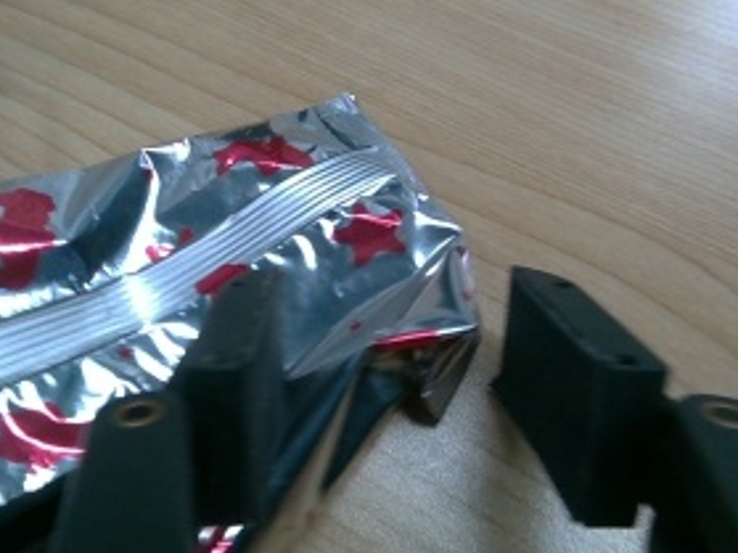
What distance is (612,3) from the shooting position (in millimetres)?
172

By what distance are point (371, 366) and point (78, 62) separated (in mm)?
132

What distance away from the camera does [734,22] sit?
0.168 metres

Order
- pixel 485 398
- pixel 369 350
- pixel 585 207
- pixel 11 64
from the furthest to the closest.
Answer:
pixel 11 64
pixel 585 207
pixel 485 398
pixel 369 350

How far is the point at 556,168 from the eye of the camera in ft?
0.455

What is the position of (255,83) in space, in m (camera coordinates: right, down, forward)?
(-0.030, -0.051, 0.152)

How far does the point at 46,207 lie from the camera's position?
86mm

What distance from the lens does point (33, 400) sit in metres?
0.076

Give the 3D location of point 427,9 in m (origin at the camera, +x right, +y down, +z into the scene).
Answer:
(0.017, -0.078, 0.169)

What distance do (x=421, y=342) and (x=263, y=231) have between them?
0.098ft

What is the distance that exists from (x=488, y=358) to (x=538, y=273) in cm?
2.7

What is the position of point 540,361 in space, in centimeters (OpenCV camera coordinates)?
(2.4, 1.2, 8.2)

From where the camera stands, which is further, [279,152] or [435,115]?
[435,115]

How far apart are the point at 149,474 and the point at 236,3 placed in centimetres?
15.5

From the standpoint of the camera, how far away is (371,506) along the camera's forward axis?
9.9 cm

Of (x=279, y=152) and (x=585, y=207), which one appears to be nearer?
(x=279, y=152)

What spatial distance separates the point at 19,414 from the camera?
0.075 m

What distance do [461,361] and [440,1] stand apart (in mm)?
123

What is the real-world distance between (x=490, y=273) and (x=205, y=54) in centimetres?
10.0

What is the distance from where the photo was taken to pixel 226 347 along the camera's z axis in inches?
2.56

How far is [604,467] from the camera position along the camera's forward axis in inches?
2.89

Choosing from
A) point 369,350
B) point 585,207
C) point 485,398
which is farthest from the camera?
point 585,207
